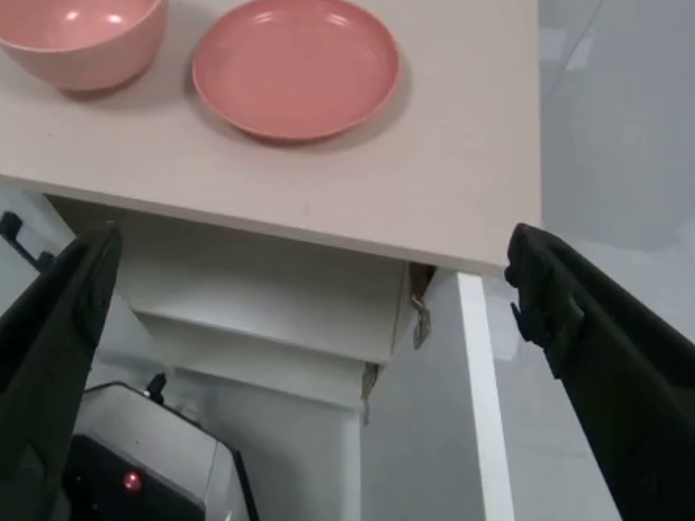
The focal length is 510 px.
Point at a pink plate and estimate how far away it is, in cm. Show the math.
Pixel: (298, 61)
Edges: (193, 67), (398, 67)
Span in the image = 398 - 193 = 205 px
Actual span: about 16.1 cm
Depth = focal length * actual span / span in the image = 510 * 16.1 / 205 = 40.1 cm
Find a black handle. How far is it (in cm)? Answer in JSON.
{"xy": [10, 226], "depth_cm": 49.8}
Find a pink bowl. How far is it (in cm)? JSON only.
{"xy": [75, 22], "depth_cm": 44.4}
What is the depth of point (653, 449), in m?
0.073
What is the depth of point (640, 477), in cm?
7.7
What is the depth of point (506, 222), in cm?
33.5
